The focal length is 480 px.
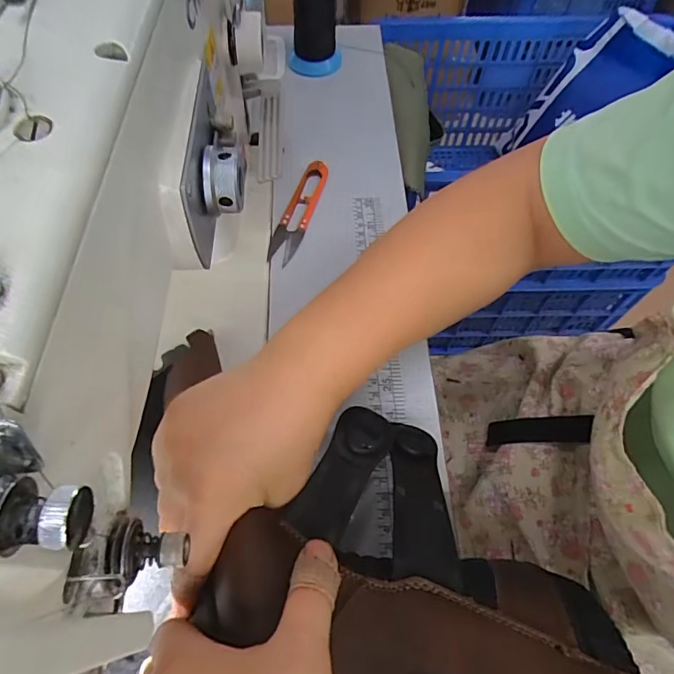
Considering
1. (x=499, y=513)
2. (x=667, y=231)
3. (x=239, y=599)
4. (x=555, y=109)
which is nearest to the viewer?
(x=239, y=599)

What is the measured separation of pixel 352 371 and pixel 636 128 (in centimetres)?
19.9

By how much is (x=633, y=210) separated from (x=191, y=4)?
0.871 feet

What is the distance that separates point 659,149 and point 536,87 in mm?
953

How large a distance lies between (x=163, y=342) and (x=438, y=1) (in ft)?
5.840

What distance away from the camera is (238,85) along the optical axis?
1.257 ft

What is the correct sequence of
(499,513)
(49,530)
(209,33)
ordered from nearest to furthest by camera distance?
(49,530) → (209,33) → (499,513)

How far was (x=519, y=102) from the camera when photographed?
3.459 ft

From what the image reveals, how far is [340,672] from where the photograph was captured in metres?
0.208

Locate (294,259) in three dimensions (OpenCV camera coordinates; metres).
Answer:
(-0.037, -0.068, 0.408)

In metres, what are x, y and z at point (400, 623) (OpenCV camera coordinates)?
(0.029, 0.129, 0.224)

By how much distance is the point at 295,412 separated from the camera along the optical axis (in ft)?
0.827

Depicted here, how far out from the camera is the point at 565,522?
464mm

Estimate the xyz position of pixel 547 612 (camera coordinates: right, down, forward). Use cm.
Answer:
(10.1, 13.1, 23.8)

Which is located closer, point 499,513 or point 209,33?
point 209,33

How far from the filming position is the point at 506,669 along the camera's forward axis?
0.213 meters

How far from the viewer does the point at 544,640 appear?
225 millimetres

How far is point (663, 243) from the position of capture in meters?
0.266

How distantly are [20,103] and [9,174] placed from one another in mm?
34

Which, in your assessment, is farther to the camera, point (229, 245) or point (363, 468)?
point (229, 245)

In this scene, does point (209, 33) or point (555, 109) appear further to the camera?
point (555, 109)

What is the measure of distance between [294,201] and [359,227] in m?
0.065

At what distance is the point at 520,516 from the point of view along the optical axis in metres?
0.463
